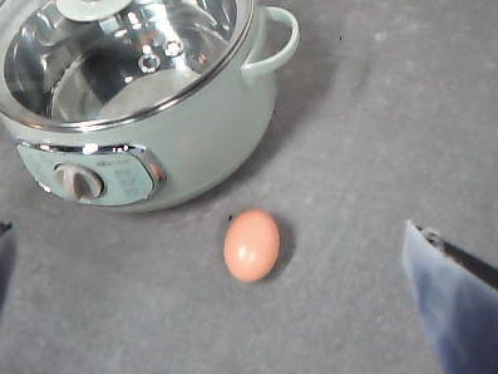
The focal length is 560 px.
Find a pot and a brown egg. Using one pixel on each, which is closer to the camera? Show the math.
Pot: pixel (126, 67), depth ~ 56.5 cm
Brown egg: pixel (254, 236), depth ~ 43.3 cm
Compare the depths: 43.3 < 56.5
Closer: brown egg
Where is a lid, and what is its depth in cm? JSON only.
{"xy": [122, 24], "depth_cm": 54.1}
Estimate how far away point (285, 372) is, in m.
0.402
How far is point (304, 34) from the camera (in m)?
0.612
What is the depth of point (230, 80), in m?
0.426
